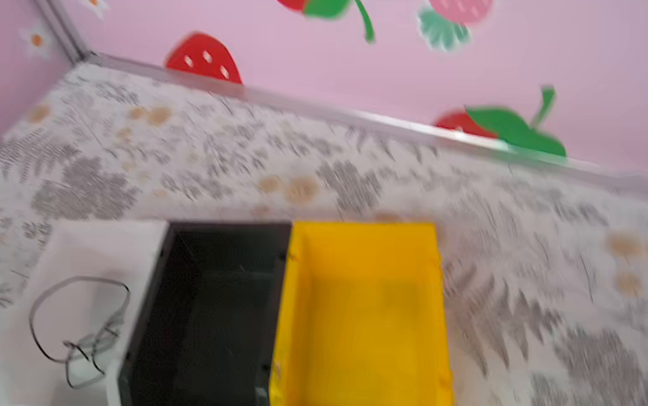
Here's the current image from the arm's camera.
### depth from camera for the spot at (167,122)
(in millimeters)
600 mm

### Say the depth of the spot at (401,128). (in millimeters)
543 mm

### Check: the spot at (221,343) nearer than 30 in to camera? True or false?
True

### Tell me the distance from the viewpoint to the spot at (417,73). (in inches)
20.2 in

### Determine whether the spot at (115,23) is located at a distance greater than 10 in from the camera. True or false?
True

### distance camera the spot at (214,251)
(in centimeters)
40.8 cm

